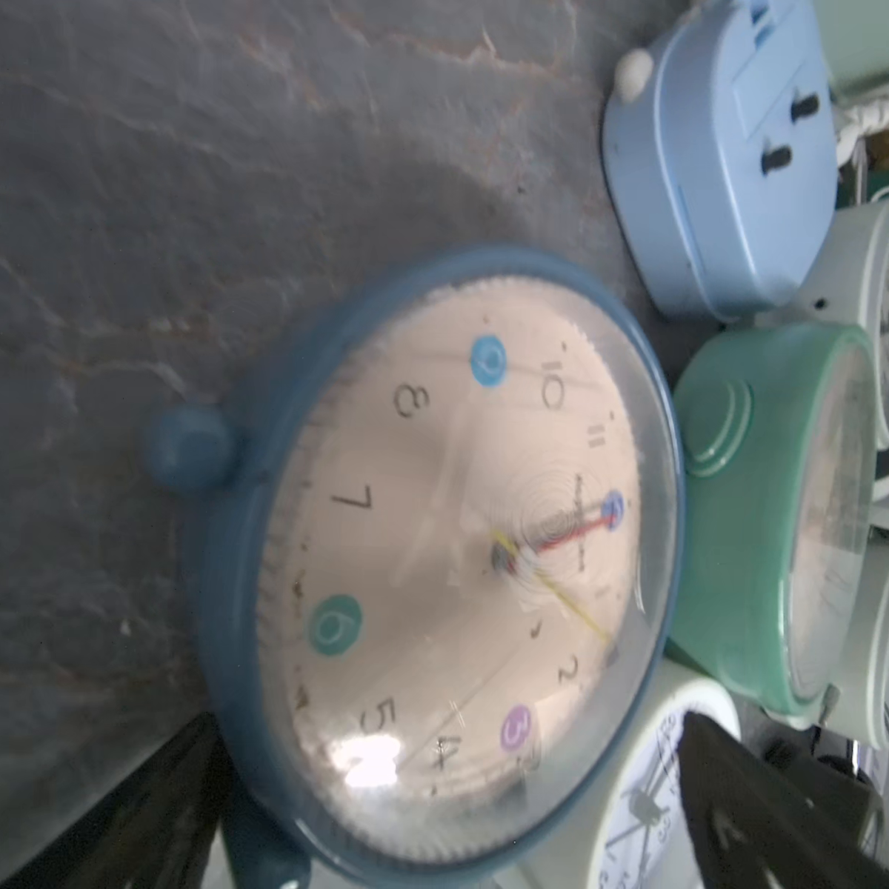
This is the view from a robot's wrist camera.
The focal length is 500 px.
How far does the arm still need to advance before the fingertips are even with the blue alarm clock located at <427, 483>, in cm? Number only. 2.4
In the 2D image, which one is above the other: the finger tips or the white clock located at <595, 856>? the finger tips
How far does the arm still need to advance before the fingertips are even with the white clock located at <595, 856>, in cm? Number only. 0.7
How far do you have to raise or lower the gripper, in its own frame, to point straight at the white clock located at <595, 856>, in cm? down by 5.6
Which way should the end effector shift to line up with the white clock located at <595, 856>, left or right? right
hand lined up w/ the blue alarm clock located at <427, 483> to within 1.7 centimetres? nope
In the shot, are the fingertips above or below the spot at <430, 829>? above
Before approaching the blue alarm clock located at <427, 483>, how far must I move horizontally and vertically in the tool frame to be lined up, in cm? left by 0.6; up by 3.7
